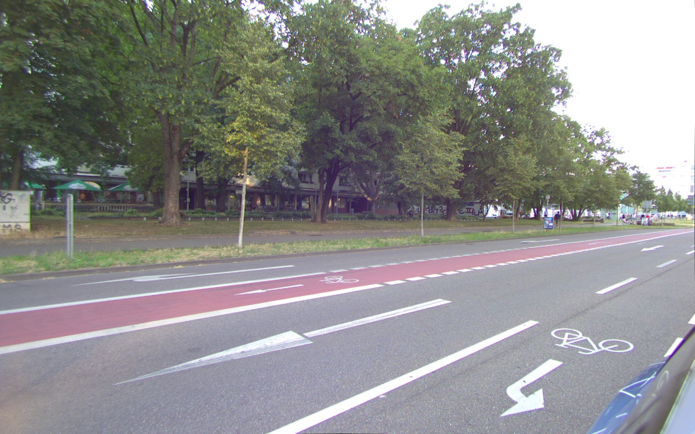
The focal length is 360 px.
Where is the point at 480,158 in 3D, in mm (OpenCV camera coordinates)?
(10461, -3968, 27221)

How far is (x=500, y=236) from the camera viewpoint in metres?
21.6

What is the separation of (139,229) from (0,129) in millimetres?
6368

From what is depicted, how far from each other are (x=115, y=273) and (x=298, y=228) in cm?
1190

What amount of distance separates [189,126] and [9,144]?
18.0ft

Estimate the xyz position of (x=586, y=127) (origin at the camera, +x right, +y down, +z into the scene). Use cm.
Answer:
(3647, -1237, 5371)

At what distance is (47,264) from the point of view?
8301mm

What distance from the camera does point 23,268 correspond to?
26.2 ft

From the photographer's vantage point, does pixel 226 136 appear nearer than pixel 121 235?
Yes

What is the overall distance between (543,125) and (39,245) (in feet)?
107

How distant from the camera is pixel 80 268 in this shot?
8.44 metres

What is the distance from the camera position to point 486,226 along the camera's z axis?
30.9 meters

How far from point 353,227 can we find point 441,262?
38.7 feet

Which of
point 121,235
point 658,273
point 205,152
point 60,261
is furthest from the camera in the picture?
point 121,235

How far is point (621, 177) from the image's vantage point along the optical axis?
142ft

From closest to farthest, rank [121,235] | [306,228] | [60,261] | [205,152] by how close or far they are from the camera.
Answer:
[60,261] → [205,152] → [121,235] → [306,228]

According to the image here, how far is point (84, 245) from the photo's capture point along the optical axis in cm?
1228

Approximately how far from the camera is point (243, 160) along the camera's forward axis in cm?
1249

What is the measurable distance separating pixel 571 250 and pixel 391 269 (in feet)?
32.6

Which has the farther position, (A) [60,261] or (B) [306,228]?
(B) [306,228]

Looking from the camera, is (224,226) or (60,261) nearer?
(60,261)

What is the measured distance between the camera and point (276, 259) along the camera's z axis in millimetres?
11273

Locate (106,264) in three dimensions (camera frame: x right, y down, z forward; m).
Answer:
(-5.83, 1.22, 8.87)
